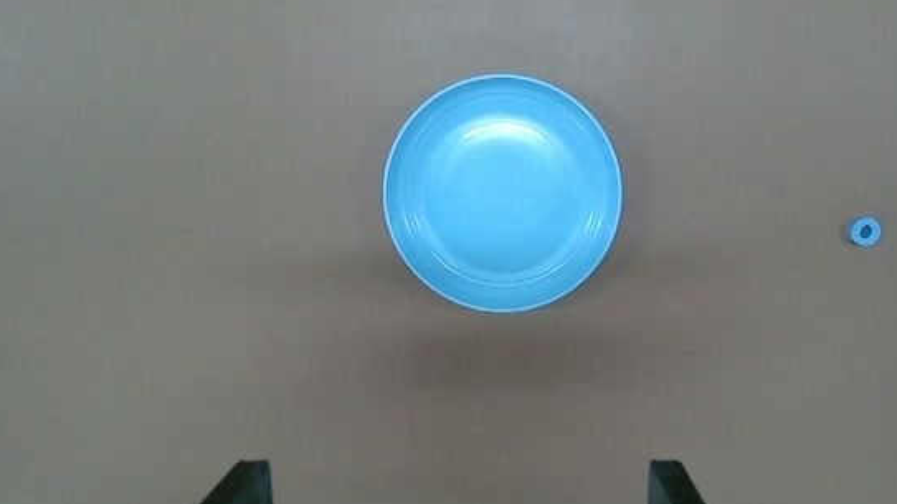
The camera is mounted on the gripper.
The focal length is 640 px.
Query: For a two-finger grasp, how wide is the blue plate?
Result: 7.7 in
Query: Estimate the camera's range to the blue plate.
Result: 21.5 in
